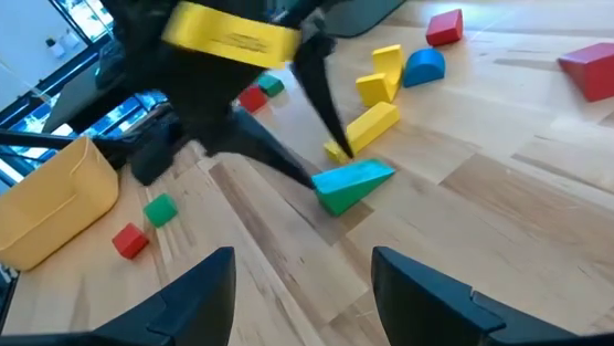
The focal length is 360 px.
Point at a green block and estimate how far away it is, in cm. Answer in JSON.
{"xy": [351, 184], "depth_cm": 27.9}
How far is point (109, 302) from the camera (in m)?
0.360
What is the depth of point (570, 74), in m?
0.264
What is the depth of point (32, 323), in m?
0.410
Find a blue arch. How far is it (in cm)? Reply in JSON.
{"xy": [422, 66], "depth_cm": 34.2}
